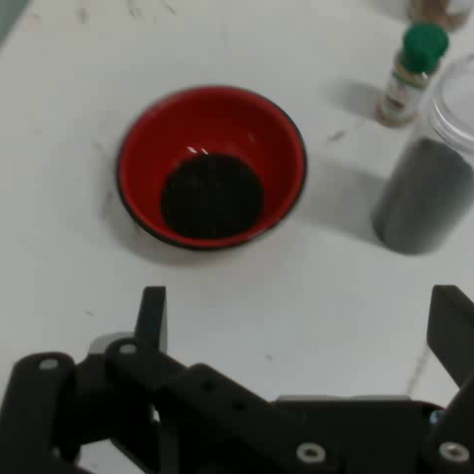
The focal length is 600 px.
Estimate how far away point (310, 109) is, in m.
0.566
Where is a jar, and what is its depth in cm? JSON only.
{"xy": [443, 168], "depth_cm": 38.1}
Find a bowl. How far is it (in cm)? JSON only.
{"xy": [213, 164], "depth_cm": 53.4}
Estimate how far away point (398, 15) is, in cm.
60.5
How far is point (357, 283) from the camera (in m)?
0.493
